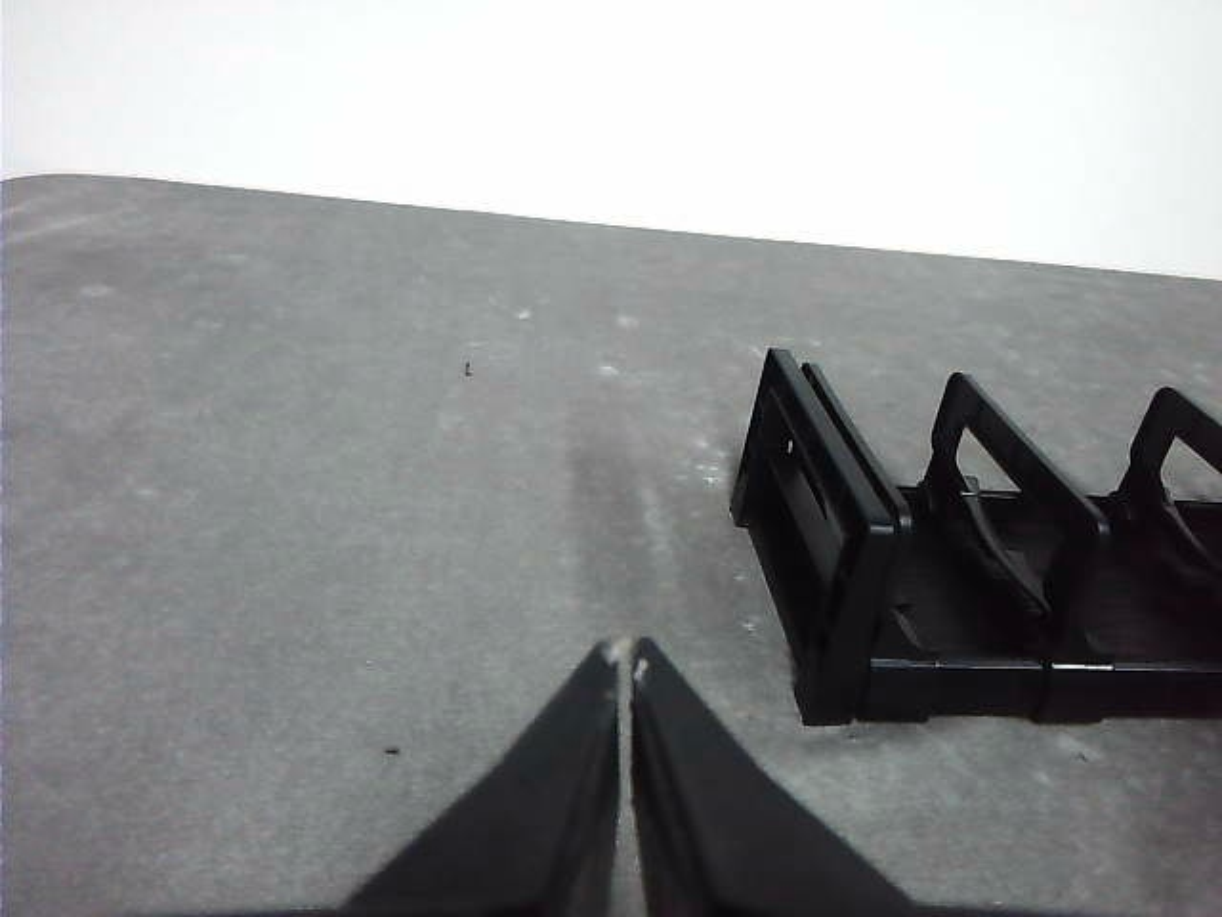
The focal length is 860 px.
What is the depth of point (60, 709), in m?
0.252
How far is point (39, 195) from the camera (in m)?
0.621
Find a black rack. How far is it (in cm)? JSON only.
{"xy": [1051, 602], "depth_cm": 28.7}
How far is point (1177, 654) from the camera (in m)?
0.325
